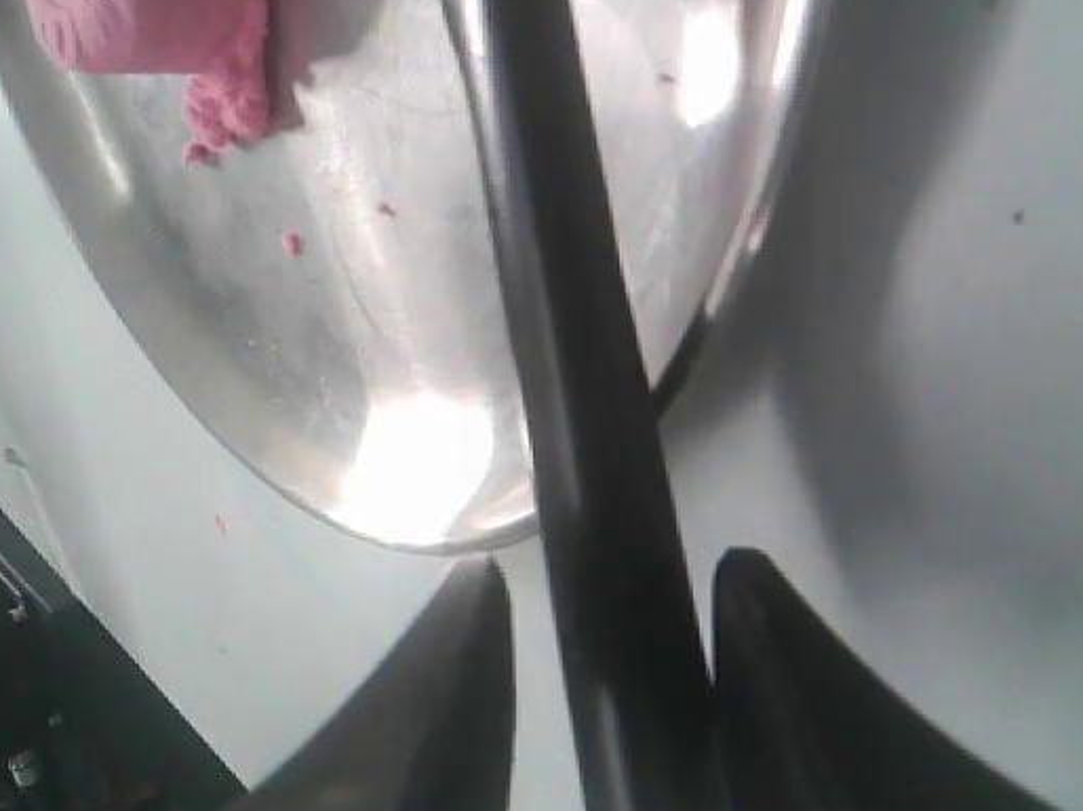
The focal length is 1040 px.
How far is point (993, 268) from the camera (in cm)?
11.0
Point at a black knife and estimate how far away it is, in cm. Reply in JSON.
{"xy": [576, 422], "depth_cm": 10.8}
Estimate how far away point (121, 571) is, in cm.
41.6
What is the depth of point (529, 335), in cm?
11.0
